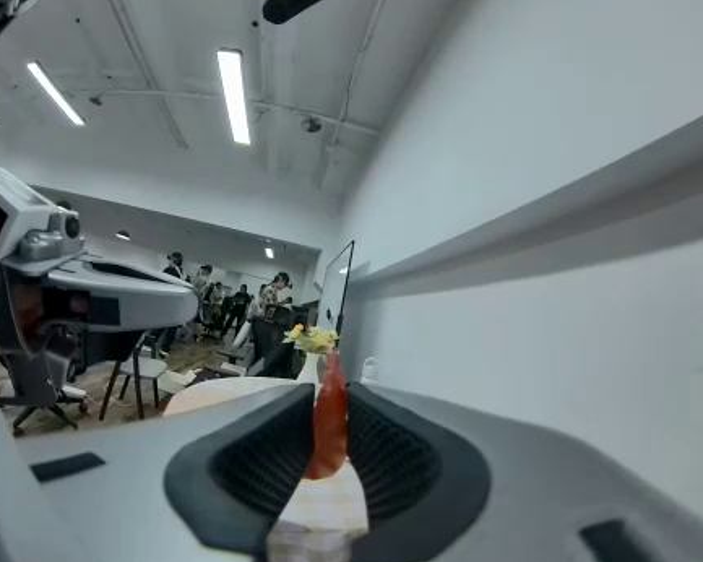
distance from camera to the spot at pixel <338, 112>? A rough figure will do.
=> about 7 feet
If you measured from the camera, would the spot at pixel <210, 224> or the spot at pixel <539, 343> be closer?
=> the spot at pixel <539, 343>
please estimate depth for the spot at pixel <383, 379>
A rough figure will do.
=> about 5 feet
